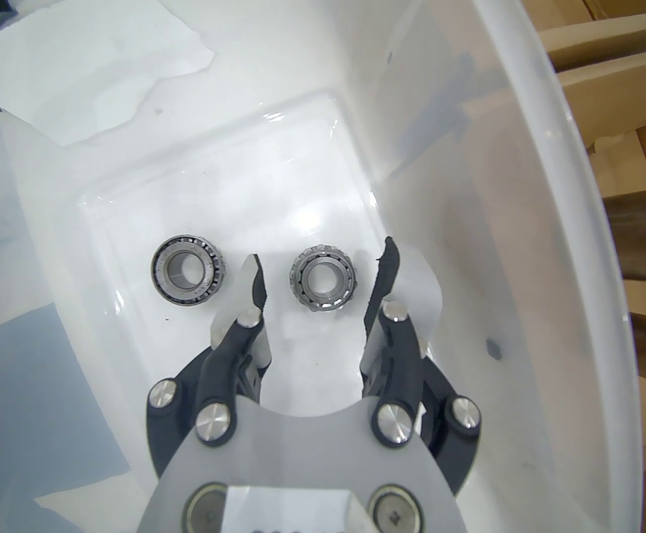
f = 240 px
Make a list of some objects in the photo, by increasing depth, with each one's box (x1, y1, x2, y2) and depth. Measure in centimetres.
1. metal roller bearing: [290, 244, 357, 311]; 12.7 cm
2. metal roller bearing: [151, 235, 226, 306]; 12.9 cm
3. white plastic bin: [0, 0, 641, 533]; 14.3 cm

